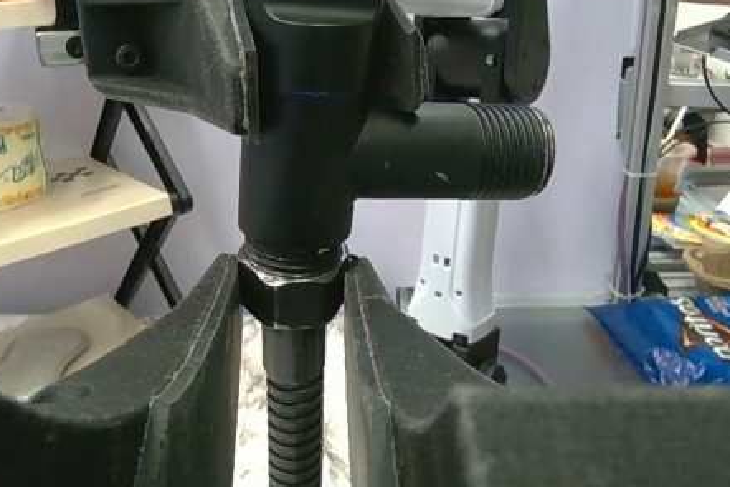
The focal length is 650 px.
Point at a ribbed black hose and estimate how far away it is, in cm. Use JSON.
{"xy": [294, 406], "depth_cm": 15.0}
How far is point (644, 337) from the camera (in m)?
0.727
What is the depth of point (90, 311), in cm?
85.8
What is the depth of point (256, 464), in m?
0.622
